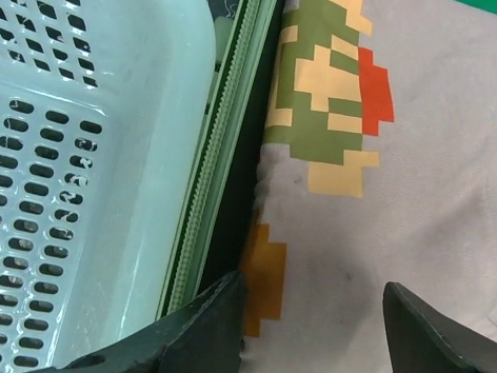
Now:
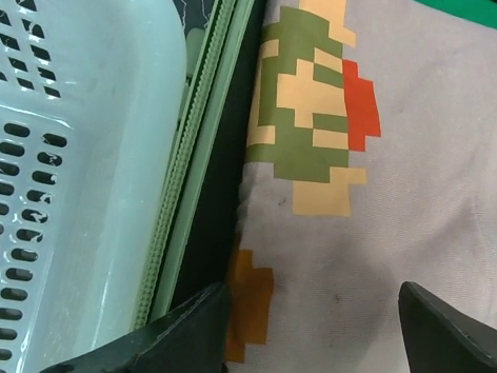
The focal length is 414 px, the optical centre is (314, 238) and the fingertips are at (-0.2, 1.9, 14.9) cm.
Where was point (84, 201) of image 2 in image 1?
[117, 184]
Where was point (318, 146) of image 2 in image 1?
[333, 130]
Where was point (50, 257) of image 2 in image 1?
[84, 236]
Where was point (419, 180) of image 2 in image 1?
[430, 165]
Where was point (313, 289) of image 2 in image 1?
[325, 265]
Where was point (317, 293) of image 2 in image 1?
[329, 270]
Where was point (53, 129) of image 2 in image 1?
[89, 116]
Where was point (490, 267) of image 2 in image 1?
out of view
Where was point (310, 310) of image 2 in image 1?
[322, 286]
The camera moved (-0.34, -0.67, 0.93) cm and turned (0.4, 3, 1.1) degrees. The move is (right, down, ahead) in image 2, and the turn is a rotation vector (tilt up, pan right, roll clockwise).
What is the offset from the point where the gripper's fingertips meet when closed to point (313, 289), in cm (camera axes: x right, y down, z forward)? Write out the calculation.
Match in image 1: (325, 265)
Lens distortion: small
Without the rotation = (325, 265) rotated by (-0.4, -3, -1.1) degrees = (304, 268)
Disparity in y = 268 − 289 = -21 px
Pixels from centre = 268 − 238 = 30 px
Depth = (focal length × move down − pixels from centre × move ahead) / disparity = (414 × (-0.67) − 30 × 0.93) / (-21) = (-277.38 − 27.9) / (-21) = -305.28 / (-21) = 14.5 cm
Right of the camera = (x − centre x) × depth / focal length = (313 − 314) × 14.5 / 414 = 0.0 cm
Down from the camera = (y − centre y) × depth / focal length = (289 − 238) × 14.5 / 414 = 1.8 cm
From the fingertips = (right, down, depth) − fingertips = (0.0, 1.8, 14.5) − (-0.2, 1.9, 14.9) = (0.2, -0.1, -0.4) cm
Would closing now pinch that exact spot? yes
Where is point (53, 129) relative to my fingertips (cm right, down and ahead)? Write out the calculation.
Match in image 1: (89, 116)
Lens distortion: small
Without the rotation = (89, 116) rotated by (-0.4, -3, -1.1) degrees = (58, 120)
Disparity in y = 120 − 129 = -9 px, too small to triangulate
Depth by eye ≈ 19.8 cm
Right of the camera ≈ -12.7 cm
Down from the camera ≈ -5.3 cm
From the fingertips = (right, down, depth) − fingertips = (-12.7, -5.3, 19.8) − (-0.2, 1.9, 14.9) = (-12.5, -7.2, 4.9) cm
Would closing now pinch that exact spot? no
